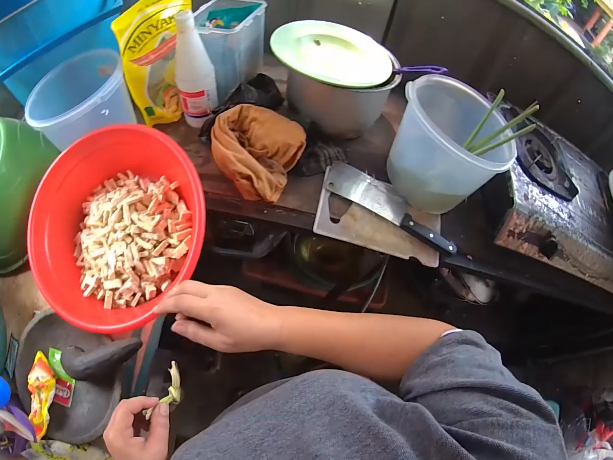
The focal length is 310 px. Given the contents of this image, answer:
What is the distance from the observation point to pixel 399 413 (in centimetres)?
20.8

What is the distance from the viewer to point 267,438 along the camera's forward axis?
222 mm

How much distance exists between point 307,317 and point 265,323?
0.153 feet

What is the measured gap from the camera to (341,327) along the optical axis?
321 millimetres

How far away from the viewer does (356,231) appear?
0.533 m

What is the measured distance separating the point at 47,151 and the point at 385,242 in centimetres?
70.0

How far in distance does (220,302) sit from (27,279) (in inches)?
19.95

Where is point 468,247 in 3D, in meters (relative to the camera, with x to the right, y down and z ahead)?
(0.325, 0.028, 0.560)

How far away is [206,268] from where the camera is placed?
1208 millimetres

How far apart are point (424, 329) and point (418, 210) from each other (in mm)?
286

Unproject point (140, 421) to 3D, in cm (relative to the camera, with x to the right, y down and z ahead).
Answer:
(-17.3, 20.4, 25.1)

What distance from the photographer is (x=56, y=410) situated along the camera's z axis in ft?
1.098

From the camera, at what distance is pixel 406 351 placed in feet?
0.986

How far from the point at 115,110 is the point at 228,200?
0.866ft

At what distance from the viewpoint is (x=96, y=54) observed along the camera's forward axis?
0.457 meters

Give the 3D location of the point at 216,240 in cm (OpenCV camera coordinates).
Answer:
(-30.1, 3.2, 101.5)

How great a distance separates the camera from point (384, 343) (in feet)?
1.009

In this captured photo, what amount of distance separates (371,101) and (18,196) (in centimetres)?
70.4
